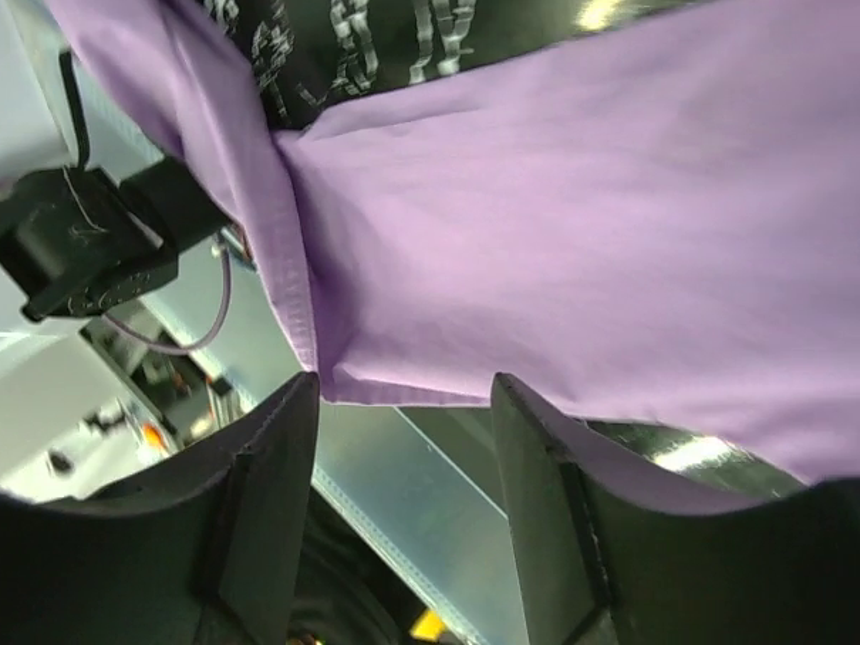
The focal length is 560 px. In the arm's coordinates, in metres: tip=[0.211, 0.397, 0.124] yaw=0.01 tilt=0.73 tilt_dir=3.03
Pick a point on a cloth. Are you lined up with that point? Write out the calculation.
Cloth: at (611, 218)
Going straight down, the gripper lands at: (608, 198)
Offset right in the image ≈ 0.003 m
Offset up in the image ≈ -0.008 m
Image right, in the arm's axes = (cos(yaw), sin(yaw)) = (cos(0.01), sin(0.01)) = (1.000, 0.010)
Image up, in the arm's axes = (-sin(yaw), cos(yaw)) = (-0.010, 1.000)
Move = offset right · image right + offset up · image up = 0.003 · (1.000, 0.010) + (-0.008) · (-0.010, 1.000) = (0.003, -0.008) m
Goal = tip + move = (0.211, 0.397) + (0.003, -0.008) = (0.214, 0.389) m
Length of the move = √(0.003² + (-0.008)²) = 0.009 m
Lined up (within 0.02 m)? 0.009 < 0.02, so yes
